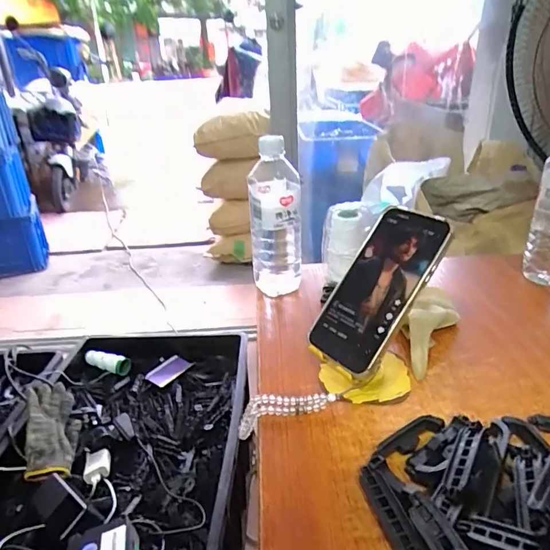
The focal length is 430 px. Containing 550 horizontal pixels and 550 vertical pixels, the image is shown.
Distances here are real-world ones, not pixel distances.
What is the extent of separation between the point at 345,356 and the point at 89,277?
2.001 meters

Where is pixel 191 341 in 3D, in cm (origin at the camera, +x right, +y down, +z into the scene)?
(-20.3, 16.1, 104.2)

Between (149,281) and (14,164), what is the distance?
2.824ft

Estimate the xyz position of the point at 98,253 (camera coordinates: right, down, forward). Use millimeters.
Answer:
(-984, -120, 2387)

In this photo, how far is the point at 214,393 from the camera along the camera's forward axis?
3.025 ft

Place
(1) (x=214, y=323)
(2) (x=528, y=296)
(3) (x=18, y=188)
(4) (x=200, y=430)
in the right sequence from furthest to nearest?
(3) (x=18, y=188) > (1) (x=214, y=323) > (4) (x=200, y=430) > (2) (x=528, y=296)

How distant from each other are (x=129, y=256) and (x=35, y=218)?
484 millimetres

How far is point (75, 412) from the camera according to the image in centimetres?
85.3

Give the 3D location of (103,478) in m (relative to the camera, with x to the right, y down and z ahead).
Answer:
(-0.296, 0.351, 0.738)

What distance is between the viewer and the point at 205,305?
1.789 m

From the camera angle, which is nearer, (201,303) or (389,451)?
(389,451)

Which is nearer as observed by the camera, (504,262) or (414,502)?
(414,502)

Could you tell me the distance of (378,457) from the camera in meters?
0.338

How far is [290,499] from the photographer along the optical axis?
32.8cm

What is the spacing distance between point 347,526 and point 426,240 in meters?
0.251

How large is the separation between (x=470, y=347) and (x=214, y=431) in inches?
20.50

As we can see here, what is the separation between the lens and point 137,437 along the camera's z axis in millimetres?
805

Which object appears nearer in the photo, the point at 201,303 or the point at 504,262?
the point at 504,262

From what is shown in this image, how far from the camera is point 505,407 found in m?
0.400

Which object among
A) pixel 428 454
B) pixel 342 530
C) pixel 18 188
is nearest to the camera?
pixel 342 530

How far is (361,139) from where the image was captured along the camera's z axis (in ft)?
6.708

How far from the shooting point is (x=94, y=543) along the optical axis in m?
0.537

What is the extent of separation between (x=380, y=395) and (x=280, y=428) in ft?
0.354
